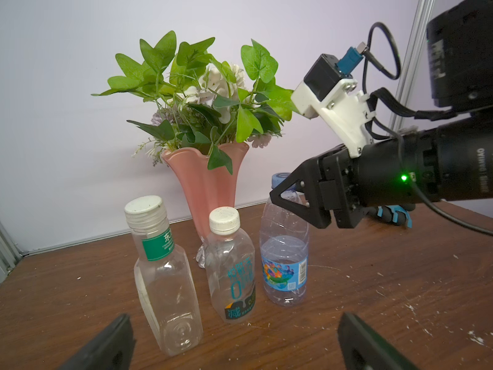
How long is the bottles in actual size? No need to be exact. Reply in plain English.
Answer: The estimate for the length of the bottles is 0.21m.
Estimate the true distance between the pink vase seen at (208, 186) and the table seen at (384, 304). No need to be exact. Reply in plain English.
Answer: The distance of the pink vase from the table is about 0.33m.
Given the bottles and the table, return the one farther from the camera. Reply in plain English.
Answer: Between the table and the bottles, the one that lies farther from the camera is the table.
